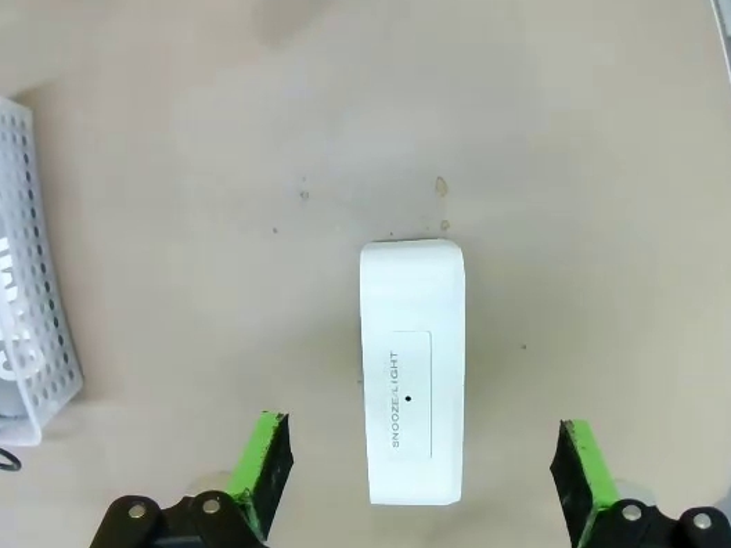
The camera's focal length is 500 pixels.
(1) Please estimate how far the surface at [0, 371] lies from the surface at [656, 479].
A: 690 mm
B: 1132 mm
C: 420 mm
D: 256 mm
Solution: C: 420 mm
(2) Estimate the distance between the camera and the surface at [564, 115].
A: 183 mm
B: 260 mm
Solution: B: 260 mm
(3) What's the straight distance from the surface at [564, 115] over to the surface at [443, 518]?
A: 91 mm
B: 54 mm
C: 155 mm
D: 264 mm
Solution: D: 264 mm
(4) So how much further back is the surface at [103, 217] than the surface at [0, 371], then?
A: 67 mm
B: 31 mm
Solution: A: 67 mm
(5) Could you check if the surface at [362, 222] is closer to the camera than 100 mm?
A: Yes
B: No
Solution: B: No
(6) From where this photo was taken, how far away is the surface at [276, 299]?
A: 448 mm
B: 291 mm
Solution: B: 291 mm
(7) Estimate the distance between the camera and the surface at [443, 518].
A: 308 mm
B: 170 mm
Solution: A: 308 mm
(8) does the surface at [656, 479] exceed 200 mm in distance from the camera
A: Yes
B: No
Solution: A: Yes
